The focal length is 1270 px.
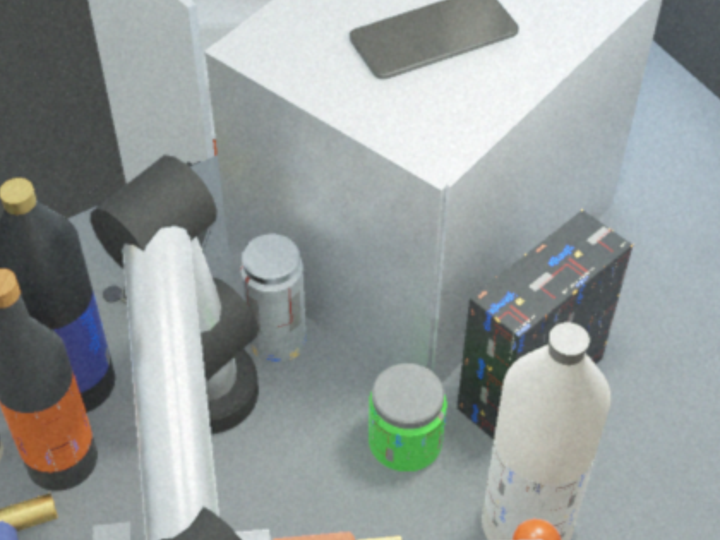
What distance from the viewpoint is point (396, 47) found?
1.201m

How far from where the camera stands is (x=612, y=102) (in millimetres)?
1332

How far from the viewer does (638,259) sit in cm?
147.4

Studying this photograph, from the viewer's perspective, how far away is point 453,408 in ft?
4.422

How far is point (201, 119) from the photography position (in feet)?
6.968

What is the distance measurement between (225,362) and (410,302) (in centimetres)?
19.3

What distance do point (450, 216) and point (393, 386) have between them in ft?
0.659

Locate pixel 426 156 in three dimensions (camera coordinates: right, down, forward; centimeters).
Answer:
(5.7, -9.9, 112.5)

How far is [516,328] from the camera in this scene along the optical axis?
1175 mm

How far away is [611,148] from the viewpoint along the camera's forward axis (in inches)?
55.46

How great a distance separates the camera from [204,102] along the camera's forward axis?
6.873 feet

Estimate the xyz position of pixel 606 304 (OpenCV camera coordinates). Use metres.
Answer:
(0.242, 0.034, 1.286)

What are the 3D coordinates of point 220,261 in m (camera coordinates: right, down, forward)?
(-0.162, -0.010, 1.471)

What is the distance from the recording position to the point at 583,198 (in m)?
1.424
